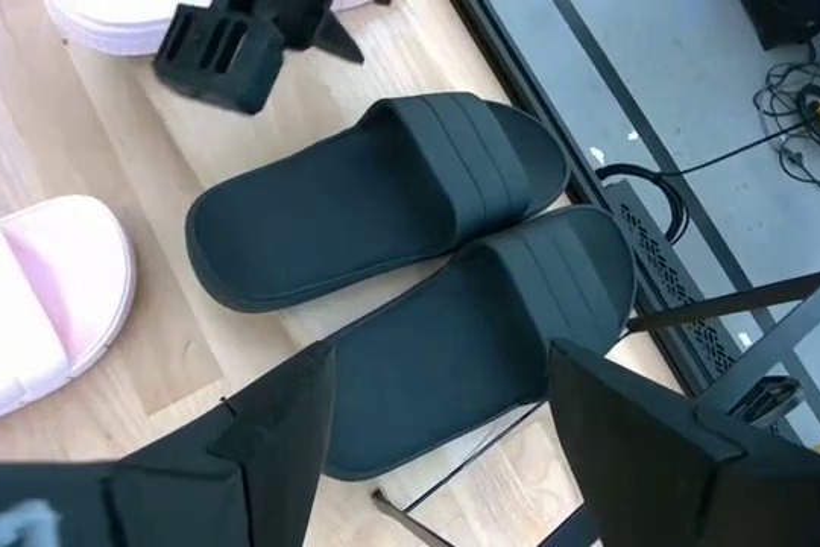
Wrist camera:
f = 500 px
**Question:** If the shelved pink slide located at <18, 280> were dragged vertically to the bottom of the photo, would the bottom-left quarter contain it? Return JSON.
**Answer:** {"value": "yes"}

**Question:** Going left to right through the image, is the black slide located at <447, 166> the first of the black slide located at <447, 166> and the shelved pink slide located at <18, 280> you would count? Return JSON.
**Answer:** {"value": "no"}

